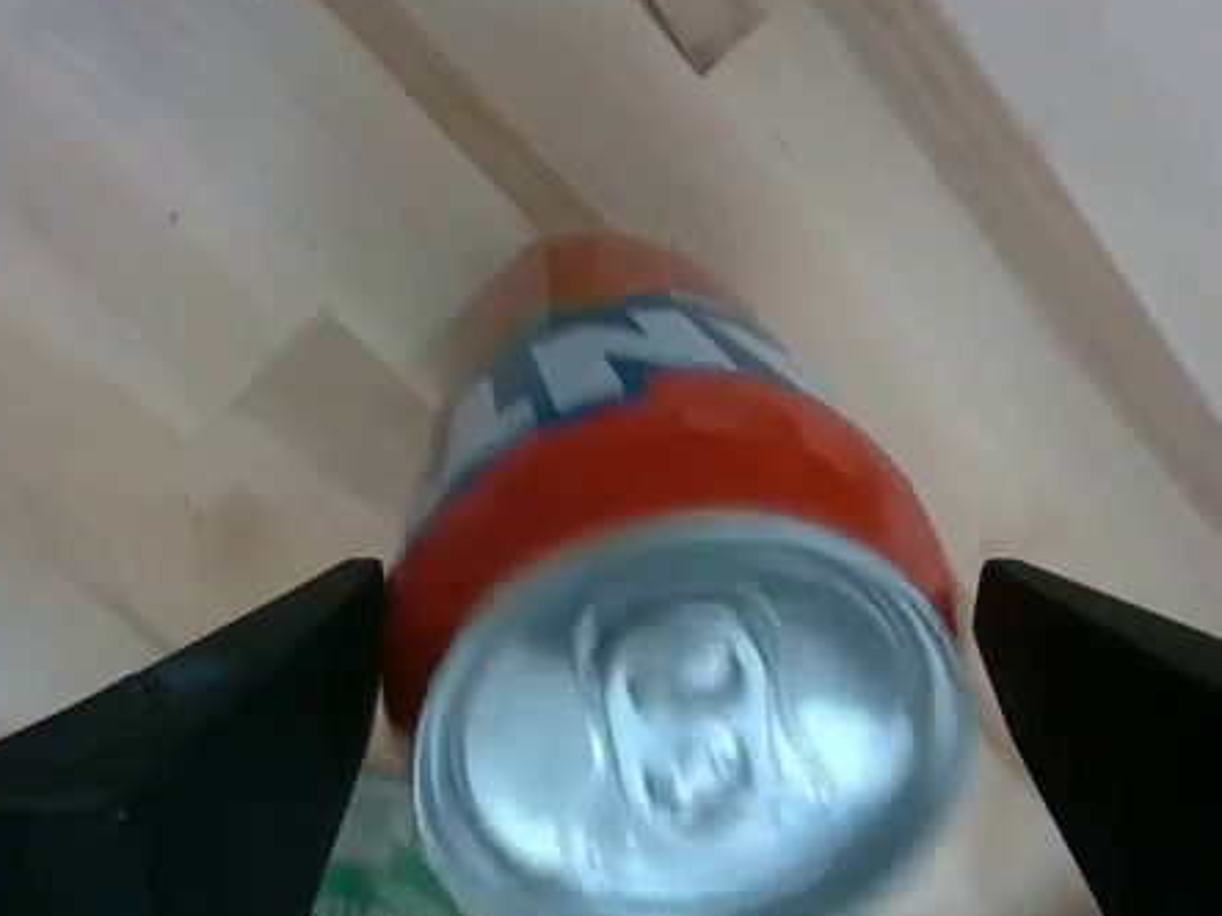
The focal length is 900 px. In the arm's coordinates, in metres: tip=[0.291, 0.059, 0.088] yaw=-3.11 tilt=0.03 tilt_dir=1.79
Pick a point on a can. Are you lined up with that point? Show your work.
Can: at (677, 699)
Where the gripper would land: (707, 604)
Gap right in the picture ≈ -0.005 m
Gap up in the picture ≈ 0.006 m (measured parallel to the ground, though from here the point appears below the landing spot)
Picture right, in the arm's axes = (cos(yaw), sin(yaw)) = (cos(-3.11), sin(-3.11)) = (-1.000, -0.032)
Picture up, in the arm's axes = (-sin(yaw), cos(yaw)) = (0.032, -1.000)
Move = gap right * picture right + gap up * picture up = -0.005 * (-1.000, -0.032) + 0.006 * (0.032, -1.000) = (0.005, -0.006) m
New position = tip + move = (0.291, 0.059) + (0.005, -0.006) = (0.296, 0.053) m
Length of the move = sqrt(0.005^2 + (-0.006)^2) = 0.008 m
Lined up (within 0.02 m)? 0.008 < 0.02, so yes
